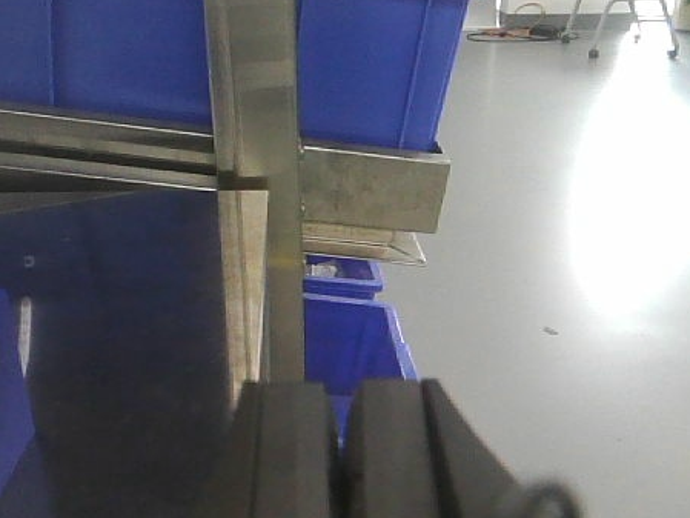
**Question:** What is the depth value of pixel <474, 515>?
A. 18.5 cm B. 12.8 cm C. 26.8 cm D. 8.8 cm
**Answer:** D

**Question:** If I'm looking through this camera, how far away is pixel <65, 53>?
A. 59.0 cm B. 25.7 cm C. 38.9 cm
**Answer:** A

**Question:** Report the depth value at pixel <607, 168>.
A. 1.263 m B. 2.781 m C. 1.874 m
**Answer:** B

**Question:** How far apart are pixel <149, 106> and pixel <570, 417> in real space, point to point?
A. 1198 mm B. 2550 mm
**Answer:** A

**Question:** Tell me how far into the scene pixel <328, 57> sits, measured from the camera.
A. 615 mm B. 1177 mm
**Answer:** A

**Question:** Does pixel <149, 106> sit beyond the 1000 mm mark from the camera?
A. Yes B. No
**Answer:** B

